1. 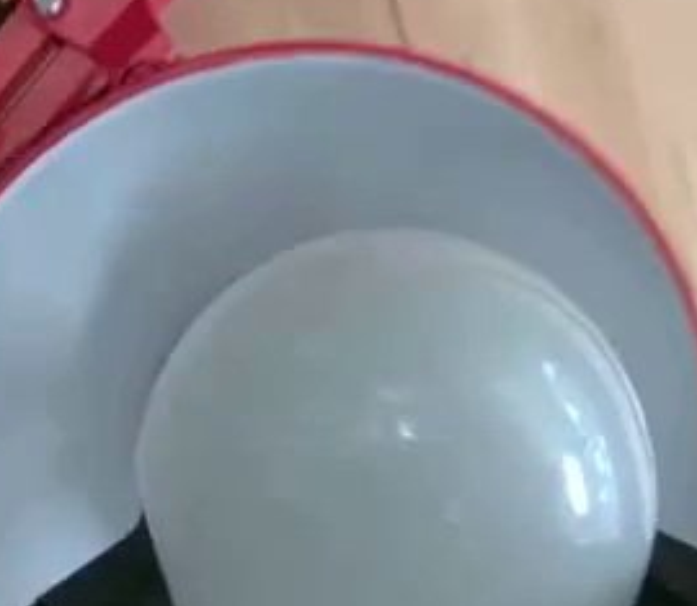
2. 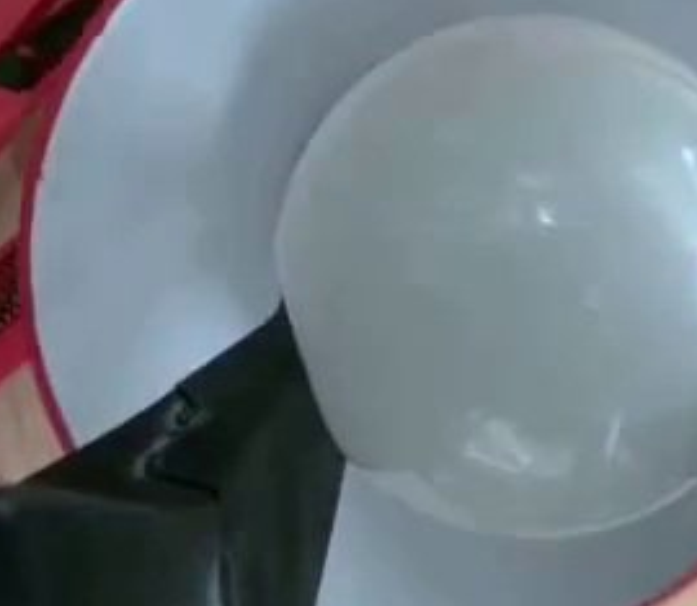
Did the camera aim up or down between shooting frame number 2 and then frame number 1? Up.
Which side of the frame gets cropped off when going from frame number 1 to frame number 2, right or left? Right.
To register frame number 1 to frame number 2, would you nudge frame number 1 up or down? Up.
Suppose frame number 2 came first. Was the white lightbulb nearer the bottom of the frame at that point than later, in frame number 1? No.
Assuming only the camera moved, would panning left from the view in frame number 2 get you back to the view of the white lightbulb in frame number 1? No.
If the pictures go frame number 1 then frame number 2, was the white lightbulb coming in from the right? No.
